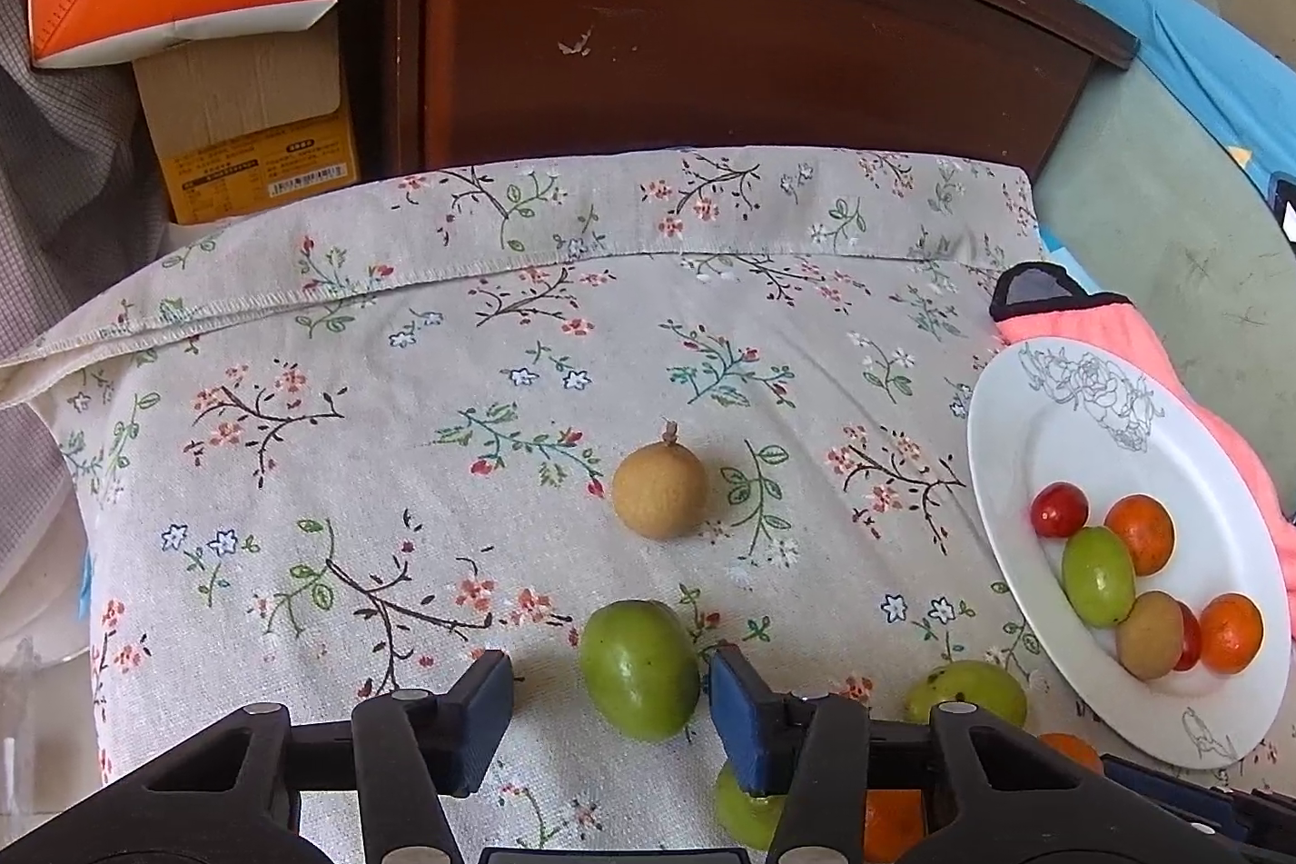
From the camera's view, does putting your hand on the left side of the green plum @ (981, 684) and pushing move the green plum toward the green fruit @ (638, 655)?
no
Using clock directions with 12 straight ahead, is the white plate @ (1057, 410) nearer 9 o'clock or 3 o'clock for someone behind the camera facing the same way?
3 o'clock
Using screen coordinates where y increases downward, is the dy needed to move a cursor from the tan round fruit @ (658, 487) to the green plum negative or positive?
positive
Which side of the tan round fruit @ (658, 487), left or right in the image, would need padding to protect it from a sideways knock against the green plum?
right
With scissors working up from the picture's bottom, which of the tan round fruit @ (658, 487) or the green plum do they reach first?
the green plum
